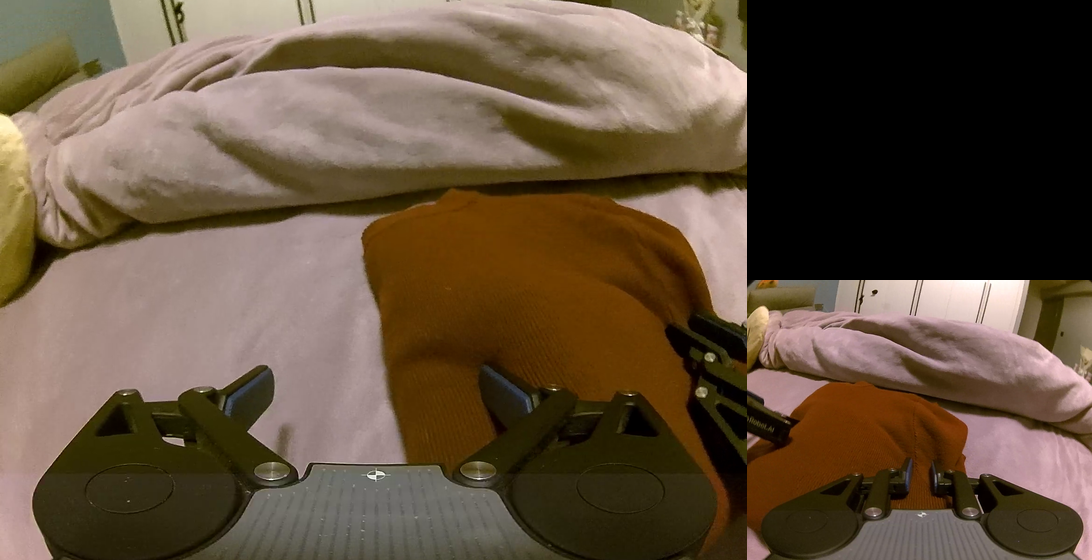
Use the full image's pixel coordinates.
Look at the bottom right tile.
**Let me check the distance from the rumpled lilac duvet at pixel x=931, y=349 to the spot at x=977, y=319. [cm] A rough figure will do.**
178

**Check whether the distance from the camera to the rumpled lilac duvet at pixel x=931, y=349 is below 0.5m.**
Yes.

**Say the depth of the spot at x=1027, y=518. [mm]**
44

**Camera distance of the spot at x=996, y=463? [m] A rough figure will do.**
0.19

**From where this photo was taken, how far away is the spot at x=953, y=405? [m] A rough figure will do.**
0.30

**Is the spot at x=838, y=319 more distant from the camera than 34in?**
No.

